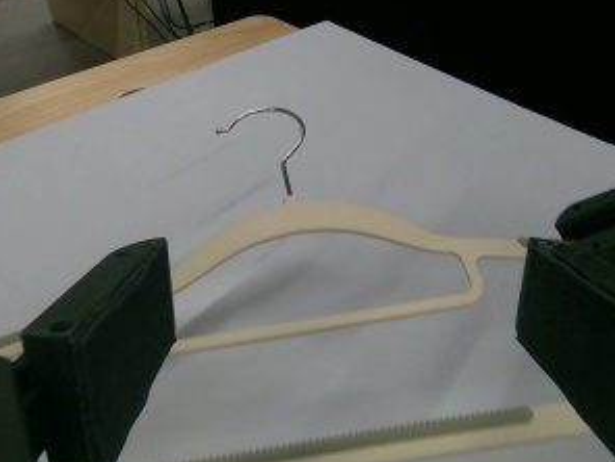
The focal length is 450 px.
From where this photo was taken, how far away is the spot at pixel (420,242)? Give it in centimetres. 21.3
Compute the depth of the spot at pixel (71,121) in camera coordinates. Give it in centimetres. 34.6
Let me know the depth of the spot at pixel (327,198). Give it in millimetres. 319
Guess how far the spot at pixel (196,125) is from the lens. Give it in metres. 0.362
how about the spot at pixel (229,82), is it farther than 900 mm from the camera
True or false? False.
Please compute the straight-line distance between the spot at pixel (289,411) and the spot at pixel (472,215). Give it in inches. 7.7
